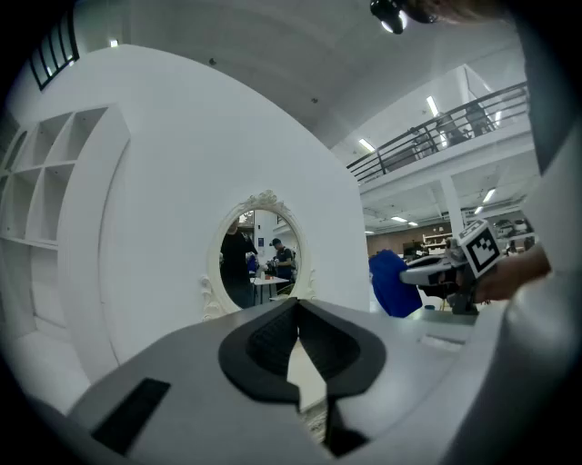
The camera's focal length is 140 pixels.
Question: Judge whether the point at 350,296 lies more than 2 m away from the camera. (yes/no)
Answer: No.

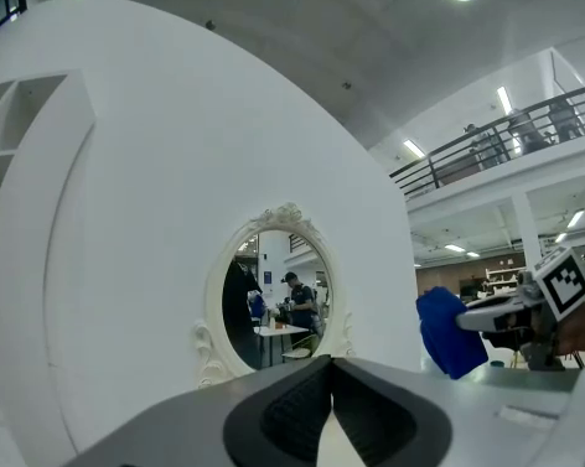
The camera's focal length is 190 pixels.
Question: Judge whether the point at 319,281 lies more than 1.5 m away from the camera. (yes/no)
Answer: No.

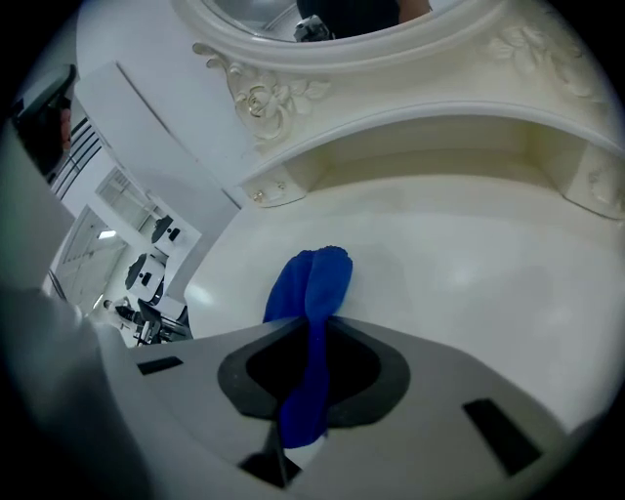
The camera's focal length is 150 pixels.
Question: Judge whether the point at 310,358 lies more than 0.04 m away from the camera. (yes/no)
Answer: Yes.

